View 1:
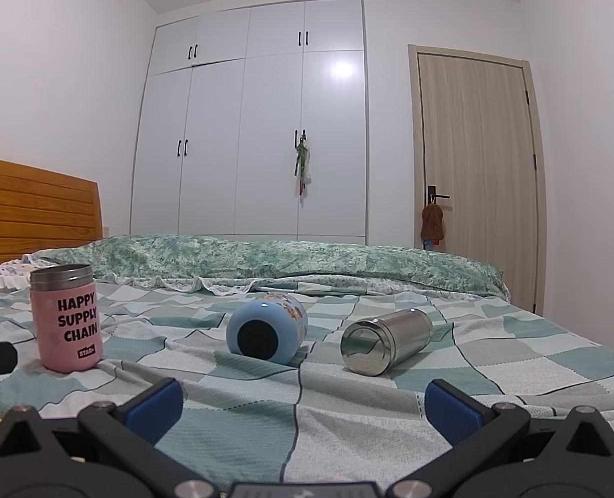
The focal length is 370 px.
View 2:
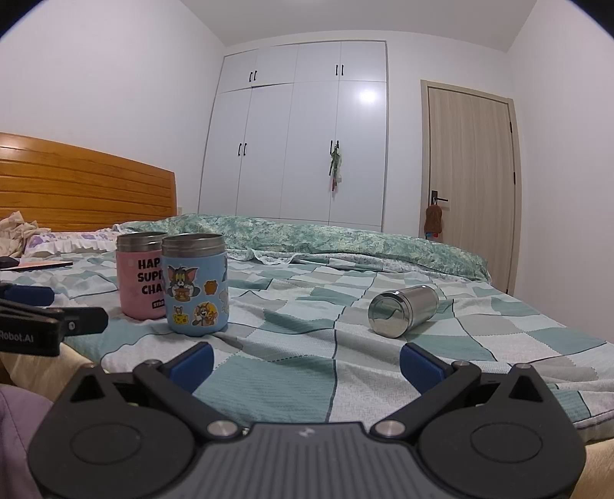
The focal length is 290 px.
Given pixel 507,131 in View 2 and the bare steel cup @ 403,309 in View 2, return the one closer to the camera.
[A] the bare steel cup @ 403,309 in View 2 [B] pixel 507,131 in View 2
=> A
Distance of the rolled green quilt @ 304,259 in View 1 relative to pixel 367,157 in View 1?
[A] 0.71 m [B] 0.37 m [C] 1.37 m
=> C
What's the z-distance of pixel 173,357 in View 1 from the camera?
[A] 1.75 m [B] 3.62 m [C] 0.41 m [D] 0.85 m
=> C
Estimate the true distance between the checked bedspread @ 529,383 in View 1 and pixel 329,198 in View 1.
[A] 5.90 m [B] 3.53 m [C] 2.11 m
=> C
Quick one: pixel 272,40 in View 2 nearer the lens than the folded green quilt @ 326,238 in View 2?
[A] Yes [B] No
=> B
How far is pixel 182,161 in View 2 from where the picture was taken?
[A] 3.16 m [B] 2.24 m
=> B
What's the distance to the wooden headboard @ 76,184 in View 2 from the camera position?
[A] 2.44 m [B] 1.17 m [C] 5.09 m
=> B
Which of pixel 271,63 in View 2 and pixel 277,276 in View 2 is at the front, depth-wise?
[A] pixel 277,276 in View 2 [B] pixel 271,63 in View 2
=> A
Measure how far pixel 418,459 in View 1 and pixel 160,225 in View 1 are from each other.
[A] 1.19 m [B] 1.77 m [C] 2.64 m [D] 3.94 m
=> C
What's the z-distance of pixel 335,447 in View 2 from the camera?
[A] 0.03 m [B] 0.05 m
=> B
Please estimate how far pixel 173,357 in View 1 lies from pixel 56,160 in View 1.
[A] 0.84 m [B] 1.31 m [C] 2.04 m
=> C
